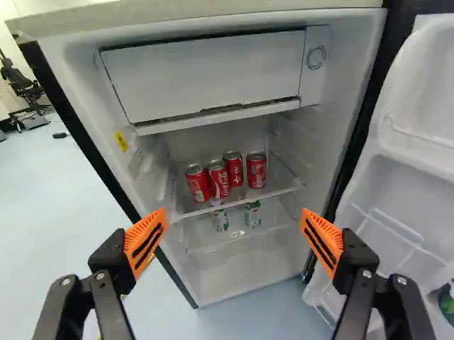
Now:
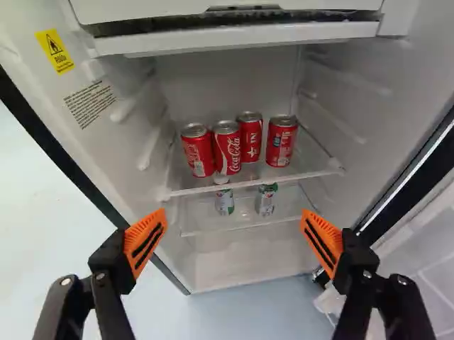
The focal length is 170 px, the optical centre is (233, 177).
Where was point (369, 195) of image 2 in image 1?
[321, 202]
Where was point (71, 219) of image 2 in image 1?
[80, 255]
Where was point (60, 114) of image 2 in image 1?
[127, 175]
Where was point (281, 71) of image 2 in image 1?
[253, 118]
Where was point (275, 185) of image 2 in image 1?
[258, 202]
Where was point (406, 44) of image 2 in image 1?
[319, 108]
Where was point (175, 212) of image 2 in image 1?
[182, 232]
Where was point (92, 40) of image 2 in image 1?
[134, 128]
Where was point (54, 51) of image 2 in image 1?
[120, 141]
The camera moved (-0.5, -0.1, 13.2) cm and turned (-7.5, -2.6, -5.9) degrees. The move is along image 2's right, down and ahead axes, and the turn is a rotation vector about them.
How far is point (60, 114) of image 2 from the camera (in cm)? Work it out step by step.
In image 1: (127, 175)
Lens distortion: too large to triangulate
Depth by eye ≈ 14.4 cm
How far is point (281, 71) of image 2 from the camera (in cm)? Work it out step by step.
In image 1: (253, 118)
Lens distortion: small
With the camera's turn undone = (253, 118) rotated by (7.5, 2.6, 5.9) degrees = (270, 94)
Shift in y = 94 - 71 = 23 px
Pixels from centre = 94 - 177 = -83 px
Depth = (focal length × move down - pixels from centre × move ahead) / shift = (170 × (-0.1) - (-83) × 13.2) / 23 = (-17 - (-1095.6)) / 23 = 1078.6 / 23 = 46.9 cm
